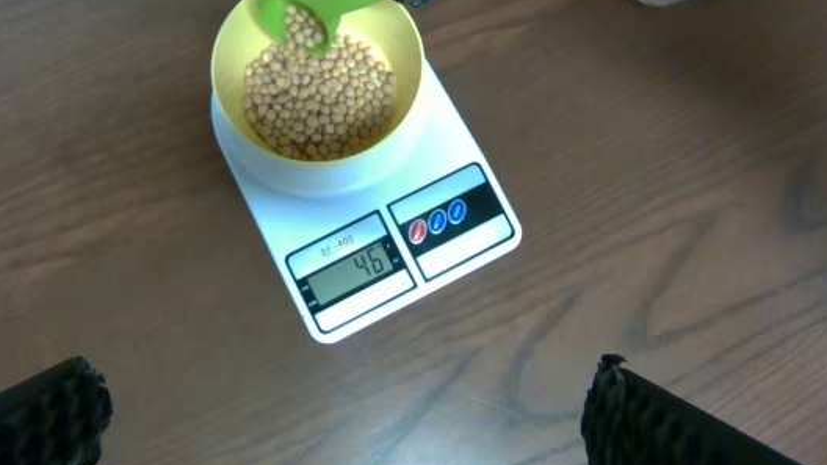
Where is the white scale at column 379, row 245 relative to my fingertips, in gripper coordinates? The hand-frame displacement from the fingertips to the white scale at column 379, row 245 is 1.9 cm right, 8.7 cm down and 21.3 cm forward.
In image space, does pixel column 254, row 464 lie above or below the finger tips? Pixel column 254, row 464 appears below the finger tips in the picture.
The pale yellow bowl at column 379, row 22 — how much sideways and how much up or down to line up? In the wrist camera view, aligning the jaws with the pale yellow bowl takes a move of 1.8 cm right and 4.2 cm up.
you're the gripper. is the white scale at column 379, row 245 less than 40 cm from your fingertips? Yes.
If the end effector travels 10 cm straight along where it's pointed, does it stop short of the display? Yes.
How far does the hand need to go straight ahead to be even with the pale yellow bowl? Moving straight along its axis, the tool tip reaches the level of the pale yellow bowl after 25.8 cm.
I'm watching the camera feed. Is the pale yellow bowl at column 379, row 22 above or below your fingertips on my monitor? The pale yellow bowl at column 379, row 22 appears above the fingertips in the picture.
